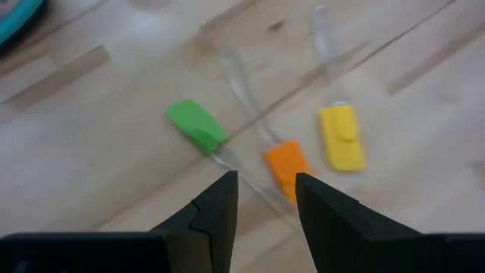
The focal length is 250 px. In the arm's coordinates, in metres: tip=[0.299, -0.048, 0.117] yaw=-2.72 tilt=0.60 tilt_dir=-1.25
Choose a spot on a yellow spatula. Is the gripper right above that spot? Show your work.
Yellow spatula: pixel (342, 136)
Where the gripper would land: (246, 193)
Offset right in the image ≈ 0.097 m
Offset up in the image ≈ 0.056 m
Image right, in the arm's axes = (cos(yaw), sin(yaw)) = (cos(-2.72), sin(-2.72)) = (-0.912, -0.409)
Image up, in the arm's axes = (-sin(yaw), cos(yaw)) = (0.409, -0.912)
Move = offset right × image right + offset up × image up = 0.097 × (-0.912, -0.409) + 0.056 × (0.409, -0.912) = (-0.066, -0.091) m
New position = tip + move = (0.299, -0.048) + (-0.066, -0.091) = (0.233, -0.139) m
Distance to move = √((-0.066)² + (-0.091)²) = 0.112 m
Lined up (within 0.02 m)? 0.112 ≥ 0.02, so no
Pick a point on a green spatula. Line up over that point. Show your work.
Green spatula: pixel (196, 126)
Where the gripper would land: (246, 193)
Offset right in the image ≈ -0.052 m
Offset up in the image ≈ 0.068 m
Image right, in the arm's axes = (cos(yaw), sin(yaw)) = (cos(-2.72), sin(-2.72)) = (-0.912, -0.409)
Image up, in the arm's axes = (-sin(yaw), cos(yaw)) = (0.409, -0.912)
Move = offset right × image right + offset up × image up = -0.052 × (-0.912, -0.409) + 0.068 × (0.409, -0.912) = (0.075, -0.041) m
New position = tip + move = (0.299, -0.048) + (0.075, -0.041) = (0.374, -0.089) m
Distance to move = √(0.075² + (-0.041)²) = 0.085 m
Lined up before moving (within 0.02 m)? 0.085 ≥ 0.02, so no
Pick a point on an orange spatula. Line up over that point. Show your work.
Orange spatula: pixel (288, 168)
Where the gripper would land: (246, 193)
Offset right in the image ≈ 0.041 m
Offset up in the image ≈ 0.023 m
Image right, in the arm's axes = (cos(yaw), sin(yaw)) = (cos(-2.72), sin(-2.72)) = (-0.912, -0.409)
Image up, in the arm's axes = (-sin(yaw), cos(yaw)) = (0.409, -0.912)
Move = offset right × image right + offset up × image up = 0.041 × (-0.912, -0.409) + 0.023 × (0.409, -0.912) = (-0.028, -0.038) m
New position = tip + move = (0.299, -0.048) + (-0.028, -0.038) = (0.271, -0.086) m
Distance to move = √((-0.028)² + (-0.038)²) = 0.047 m
Lined up before moving (within 0.02 m)? 0.047 ≥ 0.02, so no
